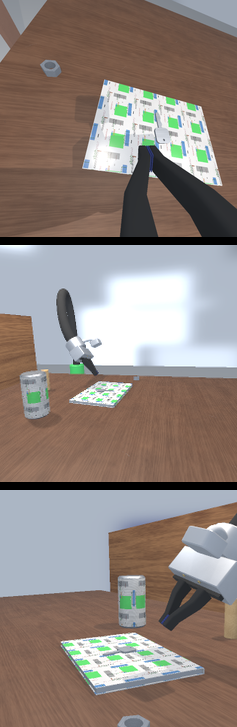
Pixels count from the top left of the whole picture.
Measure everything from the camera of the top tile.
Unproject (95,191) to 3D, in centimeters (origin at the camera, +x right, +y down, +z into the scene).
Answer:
(-2.9, 9.4, 13.7)

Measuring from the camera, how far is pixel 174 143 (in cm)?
18.3

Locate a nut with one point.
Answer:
(51, 65)

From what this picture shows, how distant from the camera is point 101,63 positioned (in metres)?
0.228

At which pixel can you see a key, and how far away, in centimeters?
[161, 132], 18.1 centimeters

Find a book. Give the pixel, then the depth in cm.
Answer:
(137, 127), 17.7 cm

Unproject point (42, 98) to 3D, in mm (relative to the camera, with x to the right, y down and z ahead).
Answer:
(-122, -31, 166)

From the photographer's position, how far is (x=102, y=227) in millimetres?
125

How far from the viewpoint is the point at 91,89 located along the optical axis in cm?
19.5

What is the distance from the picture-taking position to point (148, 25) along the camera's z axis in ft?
1.160

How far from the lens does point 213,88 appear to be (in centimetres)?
29.6

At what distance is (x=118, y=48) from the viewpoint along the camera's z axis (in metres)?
0.264

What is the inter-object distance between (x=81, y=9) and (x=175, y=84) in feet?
1.114

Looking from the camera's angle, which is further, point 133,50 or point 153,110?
point 133,50

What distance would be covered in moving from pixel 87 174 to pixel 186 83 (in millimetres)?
310

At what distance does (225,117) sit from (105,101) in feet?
0.991

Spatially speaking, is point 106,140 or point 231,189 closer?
point 106,140

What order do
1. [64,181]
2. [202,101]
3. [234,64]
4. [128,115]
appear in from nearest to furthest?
[64,181] < [128,115] < [202,101] < [234,64]

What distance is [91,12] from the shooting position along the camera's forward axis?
11.74 inches

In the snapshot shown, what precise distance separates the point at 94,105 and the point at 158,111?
12.1cm
